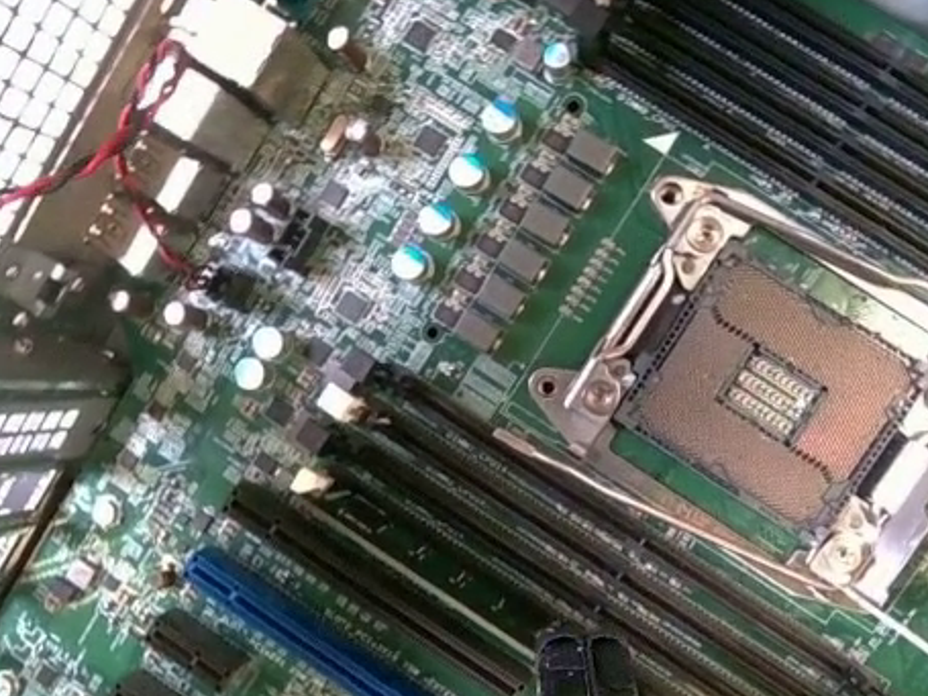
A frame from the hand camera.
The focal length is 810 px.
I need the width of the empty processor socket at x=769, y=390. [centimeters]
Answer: 5.9 cm
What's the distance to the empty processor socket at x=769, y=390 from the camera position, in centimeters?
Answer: 19.9 cm
